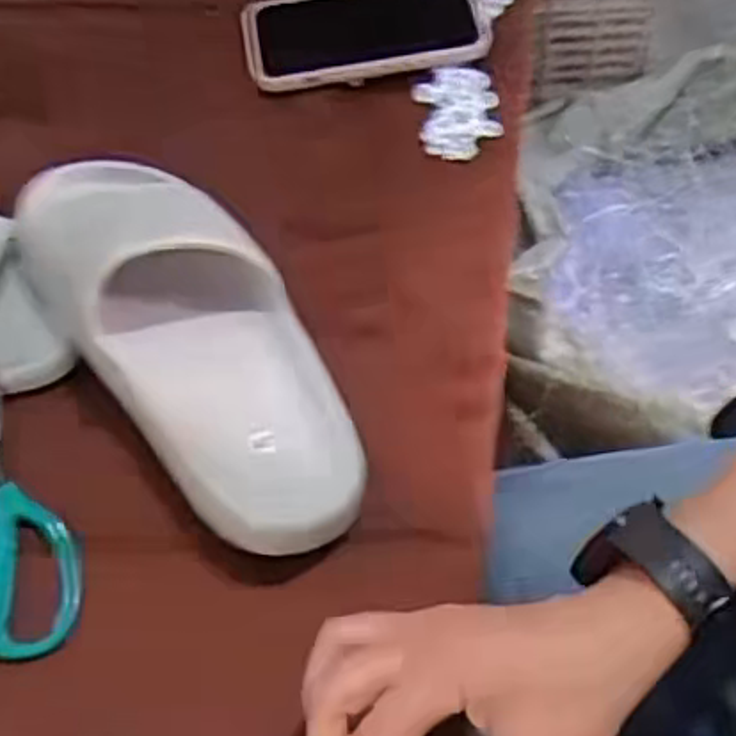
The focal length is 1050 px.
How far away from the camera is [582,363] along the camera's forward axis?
2.835 ft

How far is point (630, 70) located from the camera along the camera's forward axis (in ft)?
3.73

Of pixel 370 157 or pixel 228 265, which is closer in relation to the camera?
pixel 228 265

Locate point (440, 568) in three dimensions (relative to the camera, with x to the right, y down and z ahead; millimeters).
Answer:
(37, 100, 523)

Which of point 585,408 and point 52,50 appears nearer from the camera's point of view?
point 52,50

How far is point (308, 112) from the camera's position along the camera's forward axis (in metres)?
0.65

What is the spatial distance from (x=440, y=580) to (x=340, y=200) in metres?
0.23

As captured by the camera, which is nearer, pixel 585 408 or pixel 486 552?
pixel 486 552

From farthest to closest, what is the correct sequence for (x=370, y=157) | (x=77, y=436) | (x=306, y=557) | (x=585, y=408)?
(x=585, y=408), (x=370, y=157), (x=77, y=436), (x=306, y=557)

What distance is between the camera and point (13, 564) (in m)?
0.50

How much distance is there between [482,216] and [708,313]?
0.41m

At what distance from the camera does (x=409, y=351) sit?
1.825 feet

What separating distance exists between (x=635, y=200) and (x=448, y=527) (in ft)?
1.90

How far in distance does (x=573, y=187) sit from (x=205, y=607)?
604mm

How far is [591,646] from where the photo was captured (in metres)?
0.37

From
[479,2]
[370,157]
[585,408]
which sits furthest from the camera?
[585,408]

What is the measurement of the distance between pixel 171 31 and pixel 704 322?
52.6 centimetres

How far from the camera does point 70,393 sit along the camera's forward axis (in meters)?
0.55

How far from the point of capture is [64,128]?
2.199 feet

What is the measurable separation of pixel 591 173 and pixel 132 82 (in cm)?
48.3

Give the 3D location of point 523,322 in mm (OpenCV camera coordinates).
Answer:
(127, -37, 841)

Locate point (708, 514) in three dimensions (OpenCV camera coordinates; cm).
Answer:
(13.1, 5.6, 39.3)

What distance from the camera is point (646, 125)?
1.07 metres
